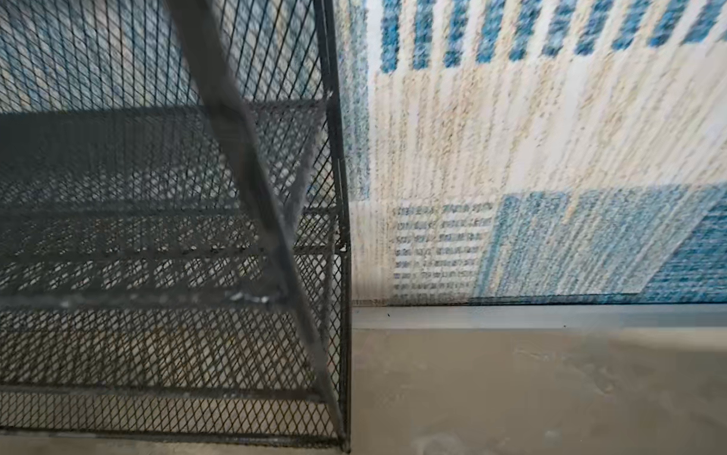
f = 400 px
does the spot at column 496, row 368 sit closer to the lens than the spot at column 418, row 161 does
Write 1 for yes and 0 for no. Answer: 0
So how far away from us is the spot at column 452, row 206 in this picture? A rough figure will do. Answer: About 0.28 m.
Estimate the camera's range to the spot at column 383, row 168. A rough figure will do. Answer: About 0.25 m.
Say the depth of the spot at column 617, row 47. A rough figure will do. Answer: About 0.21 m.
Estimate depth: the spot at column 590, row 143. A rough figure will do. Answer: About 0.25 m.
